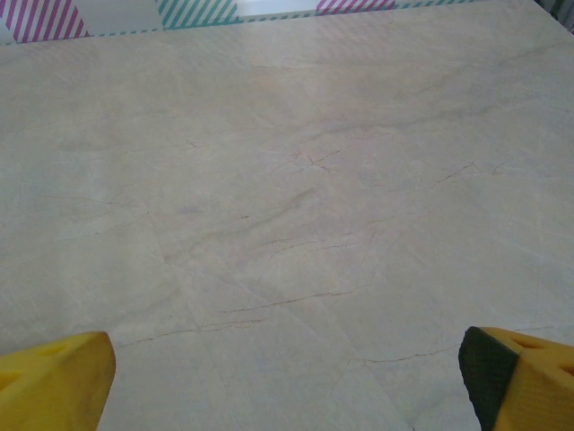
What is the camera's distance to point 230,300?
174 mm

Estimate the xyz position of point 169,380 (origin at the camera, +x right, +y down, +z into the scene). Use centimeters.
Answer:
(-4.9, 7.1, 15.3)

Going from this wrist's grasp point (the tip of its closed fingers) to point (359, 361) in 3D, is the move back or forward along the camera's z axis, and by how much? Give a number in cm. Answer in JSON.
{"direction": "forward", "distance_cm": 5.9}

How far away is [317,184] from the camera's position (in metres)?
0.218

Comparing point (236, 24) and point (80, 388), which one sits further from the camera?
point (236, 24)

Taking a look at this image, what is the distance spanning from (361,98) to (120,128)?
0.615 ft

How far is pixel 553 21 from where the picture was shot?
0.324 metres

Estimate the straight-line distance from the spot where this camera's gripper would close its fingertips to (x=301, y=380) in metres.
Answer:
0.066

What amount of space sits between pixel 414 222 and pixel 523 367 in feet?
0.426

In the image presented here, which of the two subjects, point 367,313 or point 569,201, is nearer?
point 367,313

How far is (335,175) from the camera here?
0.222 metres

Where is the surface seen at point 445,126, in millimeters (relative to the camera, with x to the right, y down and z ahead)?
(113, -63, 244)

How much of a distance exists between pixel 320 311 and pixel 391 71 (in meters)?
0.220

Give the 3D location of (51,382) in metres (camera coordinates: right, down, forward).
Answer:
(-0.047, 0.034, 0.070)

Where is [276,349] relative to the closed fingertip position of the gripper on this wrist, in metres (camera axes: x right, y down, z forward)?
(-0.004, 0.024, 0.065)

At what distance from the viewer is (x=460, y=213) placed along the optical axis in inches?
7.75

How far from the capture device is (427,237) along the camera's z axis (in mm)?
189

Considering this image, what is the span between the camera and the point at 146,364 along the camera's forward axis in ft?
0.517

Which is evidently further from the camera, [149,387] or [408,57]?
[408,57]

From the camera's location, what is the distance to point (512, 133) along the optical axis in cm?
23.4

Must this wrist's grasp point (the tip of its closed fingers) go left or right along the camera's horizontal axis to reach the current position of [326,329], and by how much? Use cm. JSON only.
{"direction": "right", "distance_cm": 1.9}

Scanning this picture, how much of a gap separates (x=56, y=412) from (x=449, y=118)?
265 millimetres

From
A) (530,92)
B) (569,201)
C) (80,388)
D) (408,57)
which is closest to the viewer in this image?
(80,388)

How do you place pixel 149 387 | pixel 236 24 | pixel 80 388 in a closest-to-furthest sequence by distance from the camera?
pixel 80 388
pixel 149 387
pixel 236 24

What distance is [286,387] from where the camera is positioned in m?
0.147

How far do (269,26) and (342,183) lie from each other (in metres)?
0.235

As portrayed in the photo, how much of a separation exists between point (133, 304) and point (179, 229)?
49 mm
